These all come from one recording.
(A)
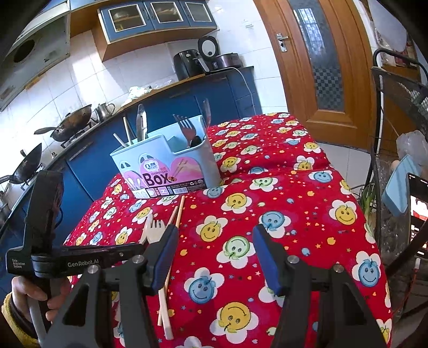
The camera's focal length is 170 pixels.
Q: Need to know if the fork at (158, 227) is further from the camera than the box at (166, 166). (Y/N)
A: N
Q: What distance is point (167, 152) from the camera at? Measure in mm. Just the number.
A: 242
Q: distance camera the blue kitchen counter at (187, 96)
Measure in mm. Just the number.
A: 914
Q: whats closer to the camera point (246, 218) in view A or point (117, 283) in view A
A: point (117, 283) in view A
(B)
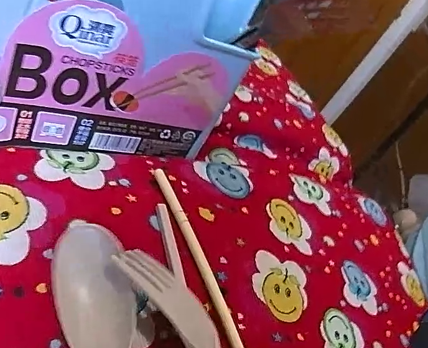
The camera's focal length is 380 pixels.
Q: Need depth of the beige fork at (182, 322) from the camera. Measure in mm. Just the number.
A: 126
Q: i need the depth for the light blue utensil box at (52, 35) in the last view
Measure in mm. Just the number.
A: 140
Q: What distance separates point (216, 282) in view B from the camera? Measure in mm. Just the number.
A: 165
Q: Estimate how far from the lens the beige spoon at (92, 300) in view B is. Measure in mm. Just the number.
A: 123
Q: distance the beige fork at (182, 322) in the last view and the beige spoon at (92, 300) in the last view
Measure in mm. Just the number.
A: 33
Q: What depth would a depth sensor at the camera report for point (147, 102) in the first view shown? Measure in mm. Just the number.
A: 754
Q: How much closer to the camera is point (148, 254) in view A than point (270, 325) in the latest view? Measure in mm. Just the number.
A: 84
